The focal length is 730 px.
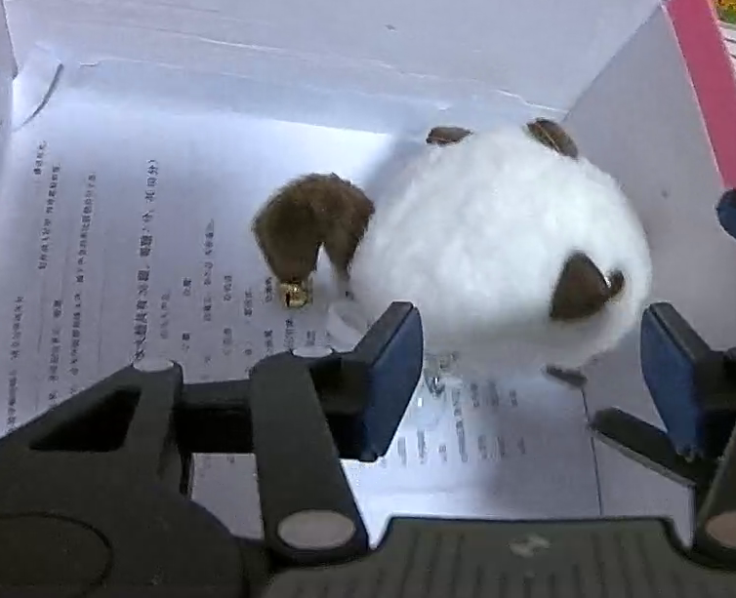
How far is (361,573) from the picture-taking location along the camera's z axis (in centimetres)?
5.8

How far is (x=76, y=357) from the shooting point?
21.0 cm

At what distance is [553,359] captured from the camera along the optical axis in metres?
0.191

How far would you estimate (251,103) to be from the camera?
9.37 inches

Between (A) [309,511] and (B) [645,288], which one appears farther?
(B) [645,288]

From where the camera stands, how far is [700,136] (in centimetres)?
17.6

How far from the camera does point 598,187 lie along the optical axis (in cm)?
17.9

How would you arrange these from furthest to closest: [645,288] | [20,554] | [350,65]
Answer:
1. [350,65]
2. [645,288]
3. [20,554]

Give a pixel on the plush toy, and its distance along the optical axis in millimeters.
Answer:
(489,260), 179 millimeters

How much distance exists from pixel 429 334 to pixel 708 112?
9.5 centimetres

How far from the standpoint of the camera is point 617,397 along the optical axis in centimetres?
22.3

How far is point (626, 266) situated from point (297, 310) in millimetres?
103

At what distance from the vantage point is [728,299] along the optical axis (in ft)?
0.550

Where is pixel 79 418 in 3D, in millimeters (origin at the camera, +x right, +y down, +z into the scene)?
(-39, 17, 91)

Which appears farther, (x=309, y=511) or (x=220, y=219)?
(x=220, y=219)

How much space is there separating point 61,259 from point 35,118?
0.163ft

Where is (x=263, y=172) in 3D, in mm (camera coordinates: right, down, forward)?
(-36, -41, 242)

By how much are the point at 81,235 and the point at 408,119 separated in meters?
0.118
